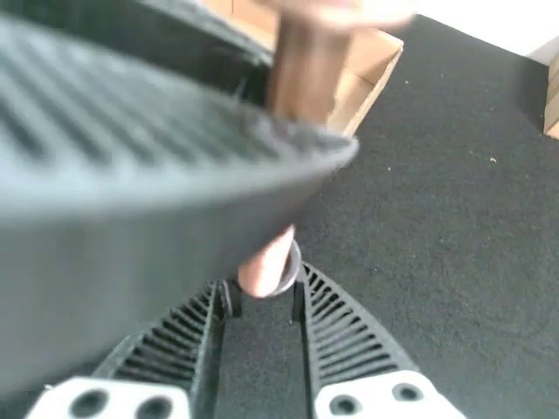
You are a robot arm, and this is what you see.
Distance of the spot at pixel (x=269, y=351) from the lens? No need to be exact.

21 cm

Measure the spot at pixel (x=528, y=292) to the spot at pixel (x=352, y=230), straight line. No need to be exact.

12 cm

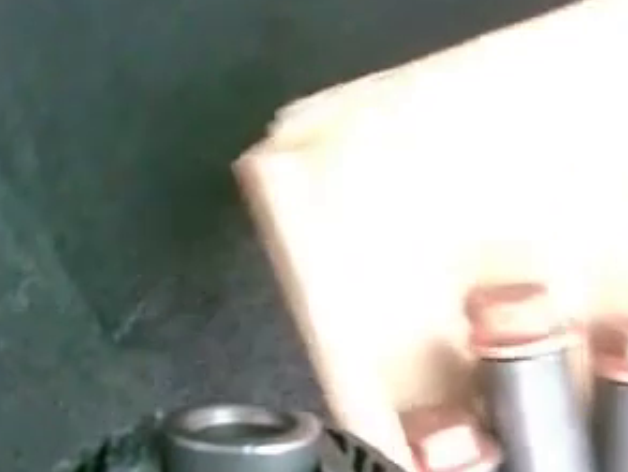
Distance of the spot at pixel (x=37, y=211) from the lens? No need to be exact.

18 cm

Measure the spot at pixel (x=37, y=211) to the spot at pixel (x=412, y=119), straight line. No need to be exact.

7 cm

